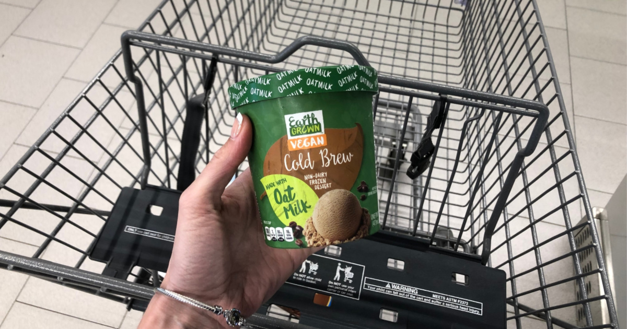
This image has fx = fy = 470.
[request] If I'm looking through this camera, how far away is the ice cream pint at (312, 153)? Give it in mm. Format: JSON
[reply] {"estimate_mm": 296}
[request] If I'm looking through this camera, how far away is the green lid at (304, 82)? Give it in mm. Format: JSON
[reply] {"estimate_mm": 287}
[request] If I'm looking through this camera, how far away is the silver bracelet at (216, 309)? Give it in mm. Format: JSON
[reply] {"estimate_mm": 339}
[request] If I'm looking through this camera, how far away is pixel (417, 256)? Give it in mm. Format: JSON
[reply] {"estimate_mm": 443}
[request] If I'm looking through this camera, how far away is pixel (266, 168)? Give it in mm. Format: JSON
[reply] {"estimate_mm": 309}
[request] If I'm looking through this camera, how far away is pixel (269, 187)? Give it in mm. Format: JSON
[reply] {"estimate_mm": 311}
